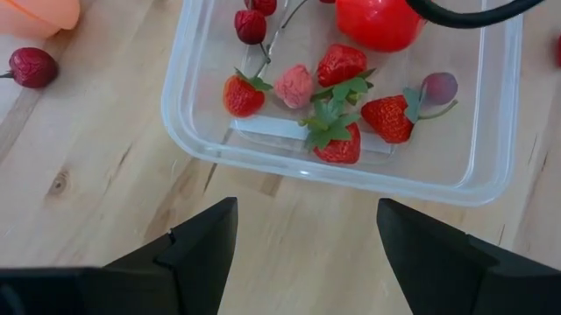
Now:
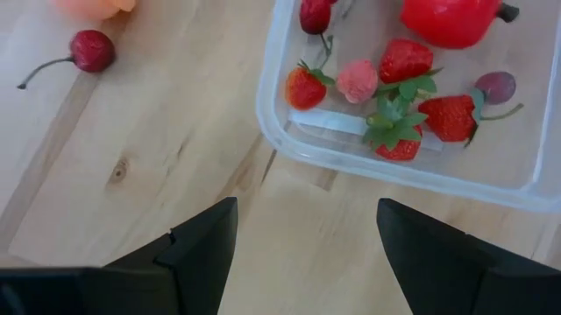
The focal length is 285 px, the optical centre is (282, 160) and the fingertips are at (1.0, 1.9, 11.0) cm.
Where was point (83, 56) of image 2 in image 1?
[21, 71]
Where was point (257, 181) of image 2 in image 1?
[199, 189]
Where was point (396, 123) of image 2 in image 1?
[331, 125]
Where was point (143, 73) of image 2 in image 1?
[85, 87]
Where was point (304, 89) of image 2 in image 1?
[239, 96]
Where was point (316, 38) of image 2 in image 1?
[256, 49]
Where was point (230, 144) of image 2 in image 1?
[171, 154]
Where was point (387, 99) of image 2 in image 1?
[323, 102]
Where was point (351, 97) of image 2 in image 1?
[289, 102]
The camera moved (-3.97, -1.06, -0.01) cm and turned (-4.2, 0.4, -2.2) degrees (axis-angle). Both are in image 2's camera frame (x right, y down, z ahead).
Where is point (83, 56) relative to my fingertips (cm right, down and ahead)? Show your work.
In image 1: (21, 71)
Lens distortion: small
Without the rotation = (21, 71) rotated by (4.2, -0.4, 2.2) degrees = (14, 36)
Parallax in x = 14 − 83 = -69 px
Pixels from centre = 14 − 282 = -268 px
Depth = (focal length × move right − pixels from centre × move ahead) / parallax = (285 × (-3.97) − (-268) × (-0.01)) / (-69) = (-1131.45 − 2.68) / (-69) = -1134.13 / (-69) = 16.4 cm
Right of the camera ≈ -11.6 cm
Down from the camera ≈ -6.1 cm
From the fingertips = (right, down, depth) − fingertips = (-11.6, -6.1, 16.4) − (1.0, 1.9, 11.0) = (-12.6, -8.0, 5.4) cm
Would the fingertips close on that exact spot? no
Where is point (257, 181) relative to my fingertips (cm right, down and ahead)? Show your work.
In image 1: (199, 189)
Lens distortion: small
Without the rotation = (199, 189) rotated by (4.2, -0.4, 2.2) degrees = (197, 165)
Parallax in x = 197 − 257 = -60 px
Pixels from centre = 197 − 282 = -85 px
Depth = (focal length × move right − pixels from centre × move ahead) / parallax = (285 × (-3.97) − (-85) × (-0.01)) / (-60) = (-1131.45 − 0.85) / (-60) = -1132.3 / (-60) = 18.9 cm
Right of the camera = (x − centre x) × depth / focal length = (257 − 282) × 18.9 / 285 = -1.7 cm
Down from the camera = (y − centre y) × depth / focal length = (181 − 160) × 18.9 / 285 = 1.4 cm
From the fingertips = (right, down, depth) − fingertips = (-1.7, 1.4, 18.9) − (1.0, 1.9, 11.0) = (-2.7, -0.5, 7.9) cm
Would the fingertips close on that exact spot? no
